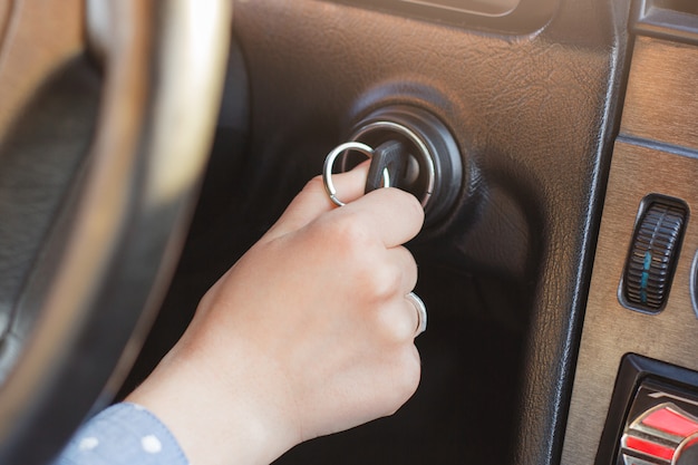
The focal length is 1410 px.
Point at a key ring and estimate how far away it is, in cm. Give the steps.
Position in the image: (331, 163)
Edge pixels: (325, 183), (372, 148)
Span in the image = sqrt((372 - 325)**2 + (183 - 148)**2) = 59 px
Real span ~ 2.3 cm
Distance from the camera = focal length * real span / span in the image = 1410 * 2.3 / 59 = 55.0 cm
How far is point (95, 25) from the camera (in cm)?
54.5
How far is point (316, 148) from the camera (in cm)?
64.2
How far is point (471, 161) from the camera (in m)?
0.584
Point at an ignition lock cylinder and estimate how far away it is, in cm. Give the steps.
Position in the image: (404, 157)
Edge pixels: (349, 138), (462, 176)
Span in the image = sqrt((462 - 349)**2 + (176 - 138)**2) = 119 px
Real span ~ 4.9 cm
Distance from the camera = focal length * real span / span in the image = 1410 * 4.9 / 119 = 58.1 cm
